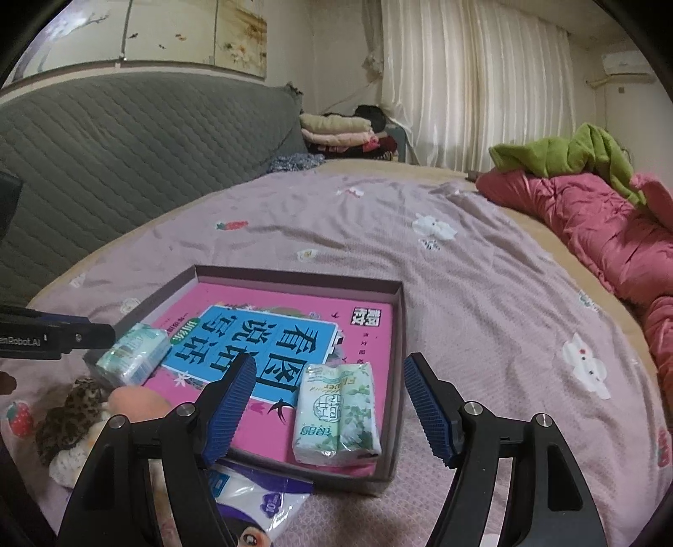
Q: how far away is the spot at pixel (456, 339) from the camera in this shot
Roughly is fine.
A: Approximately 0.24 m.
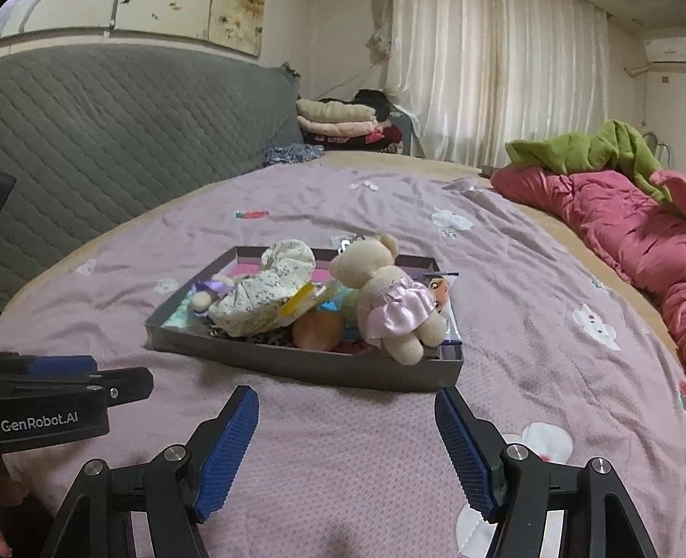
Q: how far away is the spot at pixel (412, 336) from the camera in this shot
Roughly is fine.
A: Approximately 0.22 m.
